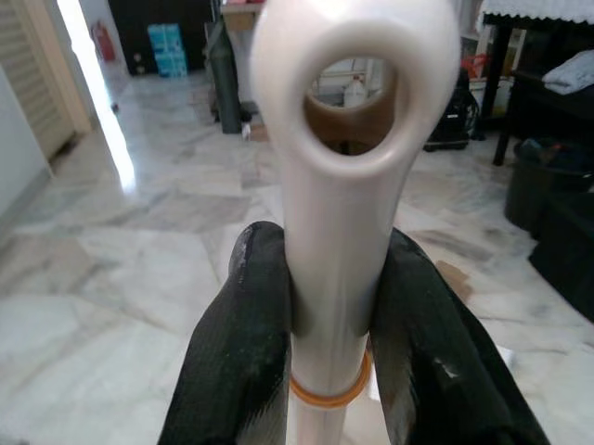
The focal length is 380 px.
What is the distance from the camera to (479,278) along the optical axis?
1141 mm

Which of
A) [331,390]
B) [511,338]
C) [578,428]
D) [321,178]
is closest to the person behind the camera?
[321,178]

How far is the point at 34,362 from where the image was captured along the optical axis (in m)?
0.959

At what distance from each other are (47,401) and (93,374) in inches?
4.00

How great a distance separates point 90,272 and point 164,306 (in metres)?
0.334

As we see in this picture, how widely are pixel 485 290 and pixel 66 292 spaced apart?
1.255 m

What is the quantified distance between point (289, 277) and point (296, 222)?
0.012 meters

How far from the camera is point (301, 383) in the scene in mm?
101

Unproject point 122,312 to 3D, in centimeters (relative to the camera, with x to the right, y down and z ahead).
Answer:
(-51.2, 26.4, 107.8)

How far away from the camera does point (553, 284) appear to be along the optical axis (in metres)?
1.095

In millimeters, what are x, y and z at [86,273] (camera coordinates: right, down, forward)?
(-702, 175, 1229)

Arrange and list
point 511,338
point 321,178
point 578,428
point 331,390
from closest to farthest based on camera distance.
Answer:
point 321,178, point 331,390, point 578,428, point 511,338

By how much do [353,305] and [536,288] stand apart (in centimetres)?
122.8

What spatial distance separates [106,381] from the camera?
907 mm

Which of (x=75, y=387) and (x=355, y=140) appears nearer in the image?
(x=355, y=140)

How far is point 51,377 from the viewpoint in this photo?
92.2 cm

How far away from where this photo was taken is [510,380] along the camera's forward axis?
68 millimetres

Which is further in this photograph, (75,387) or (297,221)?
(75,387)

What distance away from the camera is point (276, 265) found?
7.7cm

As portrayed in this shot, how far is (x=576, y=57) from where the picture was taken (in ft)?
4.393

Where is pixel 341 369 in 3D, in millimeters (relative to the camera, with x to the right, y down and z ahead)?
(10, 40, 101)

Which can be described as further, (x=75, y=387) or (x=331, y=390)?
(x=75, y=387)

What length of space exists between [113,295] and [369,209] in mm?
1242
